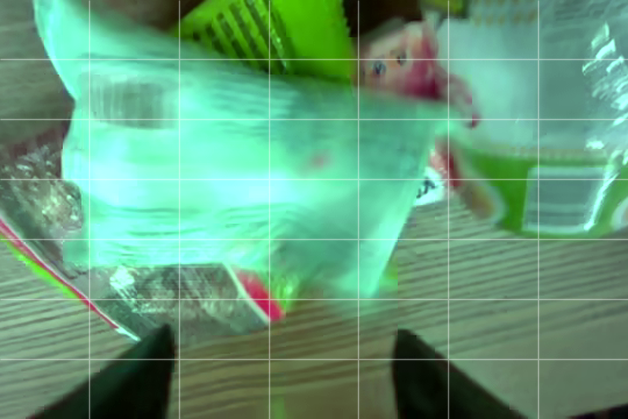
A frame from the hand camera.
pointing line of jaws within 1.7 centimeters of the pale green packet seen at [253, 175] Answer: No.
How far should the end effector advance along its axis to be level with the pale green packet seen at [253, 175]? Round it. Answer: 4 centimeters in the pointing direction.
